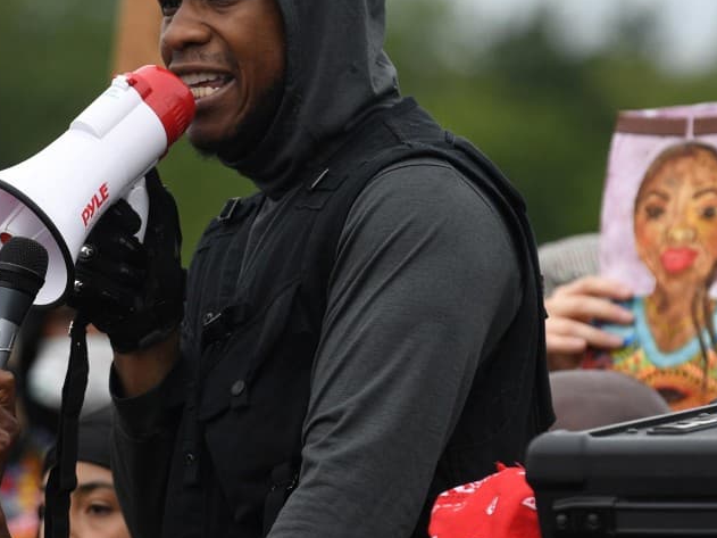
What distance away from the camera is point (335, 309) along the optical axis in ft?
18.7

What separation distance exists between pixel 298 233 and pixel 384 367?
58 centimetres

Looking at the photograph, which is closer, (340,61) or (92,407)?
(340,61)

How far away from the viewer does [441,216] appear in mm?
5692

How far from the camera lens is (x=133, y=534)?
260 inches

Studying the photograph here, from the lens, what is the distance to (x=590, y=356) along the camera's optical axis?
8106 mm

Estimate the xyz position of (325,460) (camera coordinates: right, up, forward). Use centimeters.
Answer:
(-4, -25, 539)

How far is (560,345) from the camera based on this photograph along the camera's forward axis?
8.04 metres

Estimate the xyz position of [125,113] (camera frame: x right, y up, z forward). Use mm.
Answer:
(-336, 224, 5840)

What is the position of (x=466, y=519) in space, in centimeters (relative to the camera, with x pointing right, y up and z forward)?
(14, -32, 527)

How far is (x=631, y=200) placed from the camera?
317 inches

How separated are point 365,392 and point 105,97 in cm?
73

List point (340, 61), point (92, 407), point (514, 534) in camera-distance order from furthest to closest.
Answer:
1. point (92, 407)
2. point (340, 61)
3. point (514, 534)

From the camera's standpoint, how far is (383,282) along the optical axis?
18.3 feet

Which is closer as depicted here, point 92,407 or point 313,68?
point 313,68

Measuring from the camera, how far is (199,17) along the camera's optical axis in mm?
6136

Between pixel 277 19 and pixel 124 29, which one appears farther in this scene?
pixel 124 29

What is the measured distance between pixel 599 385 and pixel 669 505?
266cm

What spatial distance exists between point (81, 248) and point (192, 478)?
499 millimetres

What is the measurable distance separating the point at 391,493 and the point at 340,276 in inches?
18.6

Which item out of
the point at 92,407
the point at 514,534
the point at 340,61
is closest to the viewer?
the point at 514,534

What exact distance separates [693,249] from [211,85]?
5.98 feet

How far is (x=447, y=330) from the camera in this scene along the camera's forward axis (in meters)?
5.53
